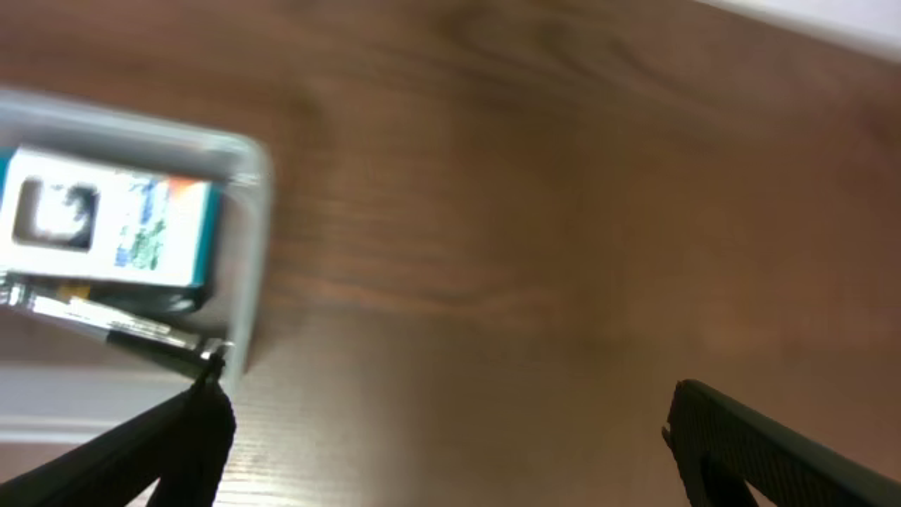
### Measure the sideways offset of the container at column 76, row 386 from the jaws.
left 27.6 centimetres

### Quick check: fingertips to the container at column 76, row 386, along the approach axis, how far?
19.1 centimetres

